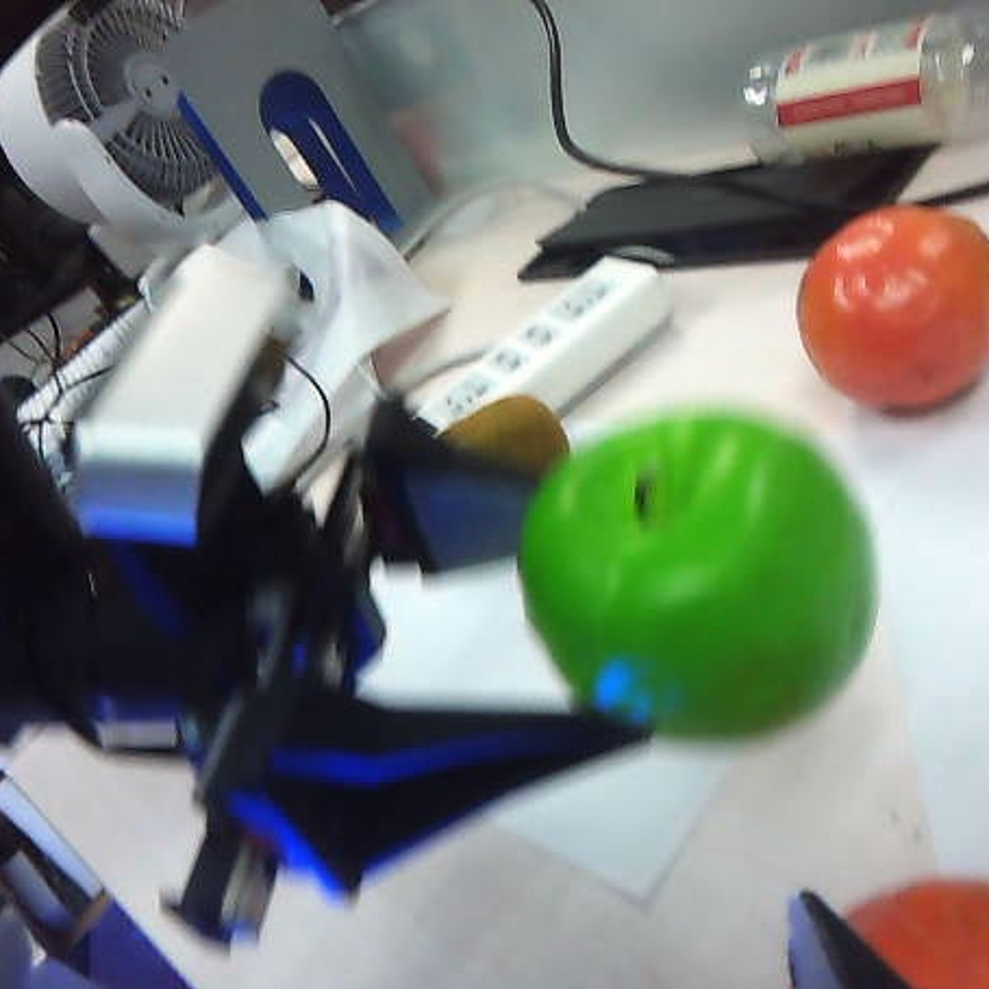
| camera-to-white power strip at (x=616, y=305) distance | 53.0 centimeters |
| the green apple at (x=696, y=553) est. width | 7.8 centimeters |
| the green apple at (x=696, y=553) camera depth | 19.9 centimeters |
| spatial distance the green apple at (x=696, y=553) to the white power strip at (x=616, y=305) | 35.3 centimeters |
